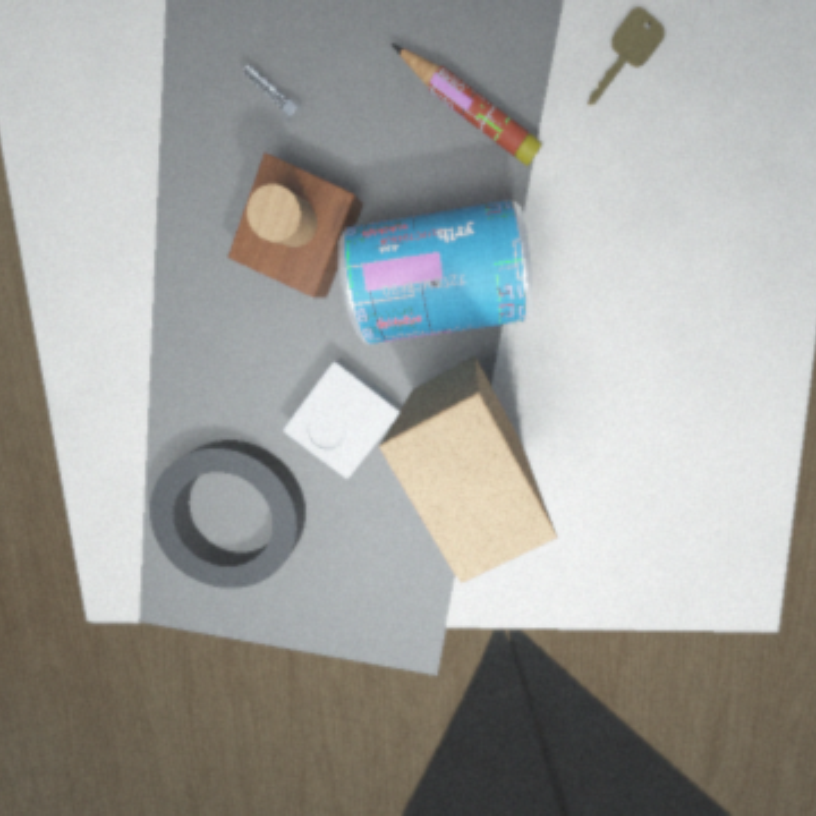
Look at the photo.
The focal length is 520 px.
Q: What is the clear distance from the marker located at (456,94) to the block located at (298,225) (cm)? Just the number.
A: 8.1
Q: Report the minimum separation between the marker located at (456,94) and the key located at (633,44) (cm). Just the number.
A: 3.9
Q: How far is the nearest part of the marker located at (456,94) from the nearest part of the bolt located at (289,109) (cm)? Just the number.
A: 6.8
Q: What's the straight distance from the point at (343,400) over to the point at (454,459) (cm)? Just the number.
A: 15.2
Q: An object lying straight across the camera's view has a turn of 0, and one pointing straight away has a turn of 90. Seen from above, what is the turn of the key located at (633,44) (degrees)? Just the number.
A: 54
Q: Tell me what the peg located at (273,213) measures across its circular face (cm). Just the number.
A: 3.1
